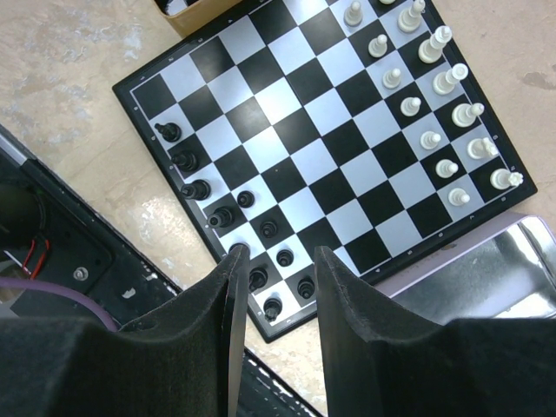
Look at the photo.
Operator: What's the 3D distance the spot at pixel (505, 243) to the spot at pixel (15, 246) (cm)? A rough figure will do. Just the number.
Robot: 45
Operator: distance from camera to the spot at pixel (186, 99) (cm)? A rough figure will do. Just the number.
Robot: 35
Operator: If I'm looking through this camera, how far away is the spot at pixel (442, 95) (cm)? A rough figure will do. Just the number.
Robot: 33
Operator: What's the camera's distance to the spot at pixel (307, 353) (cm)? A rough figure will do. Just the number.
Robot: 37
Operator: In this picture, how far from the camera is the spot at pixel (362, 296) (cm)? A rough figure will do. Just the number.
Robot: 9
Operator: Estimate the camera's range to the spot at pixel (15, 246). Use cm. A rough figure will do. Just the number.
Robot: 34
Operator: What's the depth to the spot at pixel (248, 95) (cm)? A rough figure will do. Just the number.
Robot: 34
